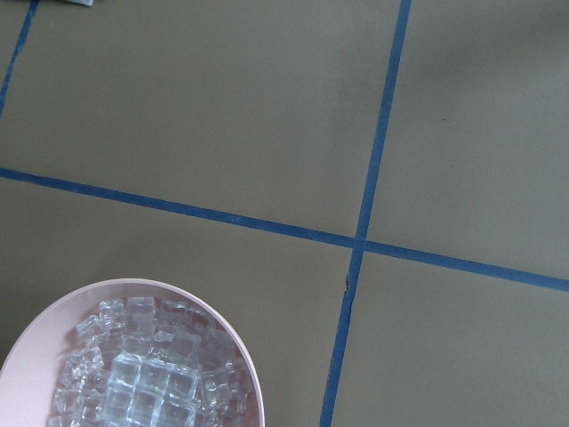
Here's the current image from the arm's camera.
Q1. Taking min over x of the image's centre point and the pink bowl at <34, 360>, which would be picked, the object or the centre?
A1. The object.

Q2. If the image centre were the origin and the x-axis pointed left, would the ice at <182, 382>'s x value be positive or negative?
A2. Positive.

